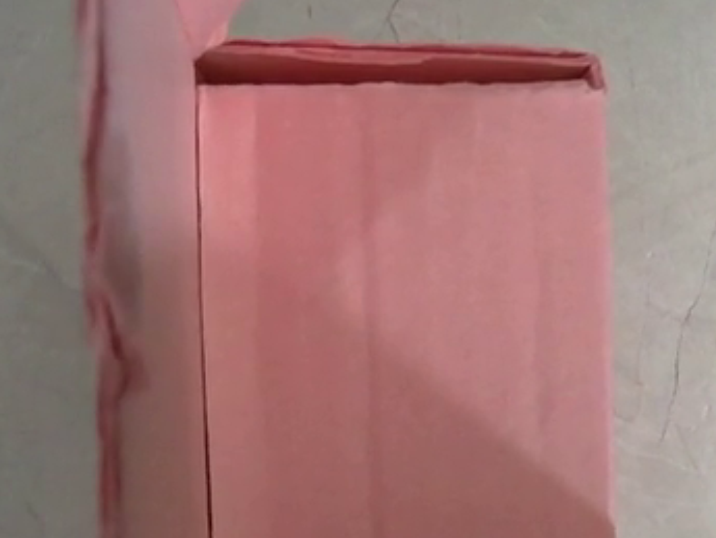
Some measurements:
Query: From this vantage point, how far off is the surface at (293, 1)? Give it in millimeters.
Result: 182 millimeters
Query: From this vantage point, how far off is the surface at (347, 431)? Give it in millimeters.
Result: 75 millimeters
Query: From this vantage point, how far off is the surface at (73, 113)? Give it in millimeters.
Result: 181 millimeters
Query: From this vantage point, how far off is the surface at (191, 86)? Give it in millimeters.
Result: 74 millimeters
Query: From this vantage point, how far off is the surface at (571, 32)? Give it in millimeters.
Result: 181 millimeters
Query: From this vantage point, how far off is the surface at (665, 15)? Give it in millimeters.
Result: 181 millimeters
